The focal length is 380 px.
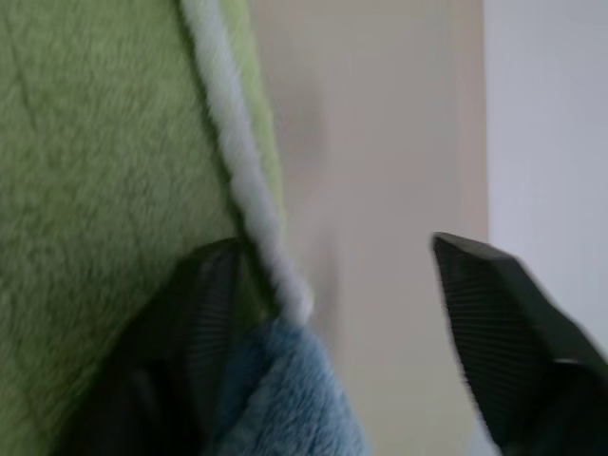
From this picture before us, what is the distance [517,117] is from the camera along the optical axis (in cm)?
49.0

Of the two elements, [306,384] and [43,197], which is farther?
[306,384]

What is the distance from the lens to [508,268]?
0.071m

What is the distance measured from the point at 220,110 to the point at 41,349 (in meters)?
0.064

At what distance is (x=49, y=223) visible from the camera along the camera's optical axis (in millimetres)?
66

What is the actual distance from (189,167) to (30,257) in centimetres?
3.8

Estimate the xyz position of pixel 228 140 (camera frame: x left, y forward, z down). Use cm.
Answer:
(1.8, 9.6, -2.2)

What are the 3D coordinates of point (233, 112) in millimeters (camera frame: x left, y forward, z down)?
(17, 95, -29)

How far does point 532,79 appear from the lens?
471mm

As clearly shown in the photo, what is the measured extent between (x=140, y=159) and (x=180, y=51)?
0.029m

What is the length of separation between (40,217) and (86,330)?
0.072 feet

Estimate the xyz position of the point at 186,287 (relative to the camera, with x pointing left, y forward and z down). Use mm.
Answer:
(20, 66, 11)

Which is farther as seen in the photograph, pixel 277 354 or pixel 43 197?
pixel 277 354

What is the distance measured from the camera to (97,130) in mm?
74

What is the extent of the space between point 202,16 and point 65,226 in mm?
59

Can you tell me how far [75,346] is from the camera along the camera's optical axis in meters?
0.067

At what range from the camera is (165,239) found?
85 mm

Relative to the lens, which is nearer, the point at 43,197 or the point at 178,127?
the point at 43,197

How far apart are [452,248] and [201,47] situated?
3.04 inches

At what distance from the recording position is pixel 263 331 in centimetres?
9.4

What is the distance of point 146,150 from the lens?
8.1cm
